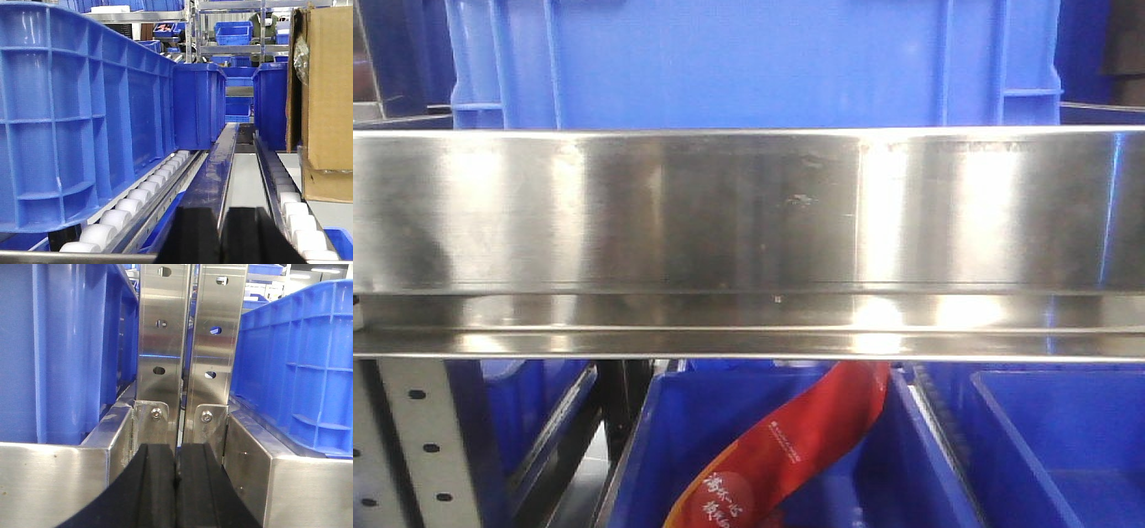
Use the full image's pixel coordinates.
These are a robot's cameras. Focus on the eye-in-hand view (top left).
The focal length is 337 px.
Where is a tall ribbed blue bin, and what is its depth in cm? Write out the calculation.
Location: (75, 115)
Opposite edges: (87, 18), (87, 217)
Size in pixels = 217 − 18 = 199 px
Actual size ≈ 15.9 cm
Depth = focal length × actual size ÷ size in pixels = 337 × 15.9 ÷ 199 = 26.9 cm
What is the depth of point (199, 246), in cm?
8.6
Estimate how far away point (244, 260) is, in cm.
8.3
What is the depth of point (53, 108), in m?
0.245
